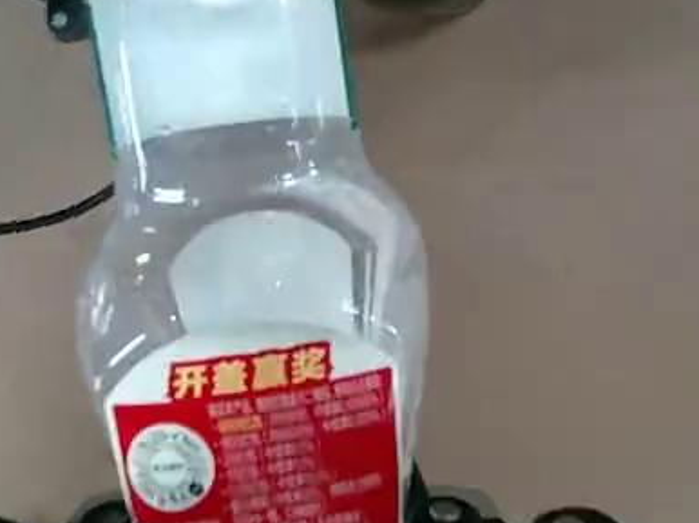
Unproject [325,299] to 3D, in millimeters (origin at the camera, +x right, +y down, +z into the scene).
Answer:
(-4, 5, 103)

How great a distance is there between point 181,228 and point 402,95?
456 millimetres

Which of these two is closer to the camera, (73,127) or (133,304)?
(133,304)

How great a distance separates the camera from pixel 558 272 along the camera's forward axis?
0.54 meters

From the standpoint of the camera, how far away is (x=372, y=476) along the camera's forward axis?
0.11 meters

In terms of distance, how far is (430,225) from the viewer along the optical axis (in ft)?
1.83

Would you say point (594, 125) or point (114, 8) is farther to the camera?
point (594, 125)

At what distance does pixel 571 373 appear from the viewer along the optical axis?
21.92 inches

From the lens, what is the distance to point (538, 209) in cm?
52.9

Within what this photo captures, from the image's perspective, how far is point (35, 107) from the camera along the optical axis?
64.4cm

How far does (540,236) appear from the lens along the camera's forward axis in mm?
534

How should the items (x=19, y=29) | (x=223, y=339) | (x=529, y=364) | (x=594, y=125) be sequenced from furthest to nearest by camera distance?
(x=19, y=29) → (x=529, y=364) → (x=594, y=125) → (x=223, y=339)

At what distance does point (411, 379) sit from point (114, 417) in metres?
0.04

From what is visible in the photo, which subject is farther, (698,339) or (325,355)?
(698,339)

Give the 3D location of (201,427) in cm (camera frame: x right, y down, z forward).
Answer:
(-2.1, 2.3, 10.2)

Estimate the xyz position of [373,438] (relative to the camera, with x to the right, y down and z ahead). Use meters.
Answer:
(0.004, 0.026, 0.106)

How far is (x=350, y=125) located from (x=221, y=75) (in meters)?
0.02

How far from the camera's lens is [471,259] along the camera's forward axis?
0.56 m

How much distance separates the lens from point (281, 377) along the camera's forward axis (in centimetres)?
10.1

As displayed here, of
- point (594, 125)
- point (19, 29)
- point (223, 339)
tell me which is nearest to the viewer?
point (223, 339)

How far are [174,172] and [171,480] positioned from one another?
4.5 cm

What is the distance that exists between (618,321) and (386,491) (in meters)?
0.47

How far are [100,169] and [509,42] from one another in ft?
1.25
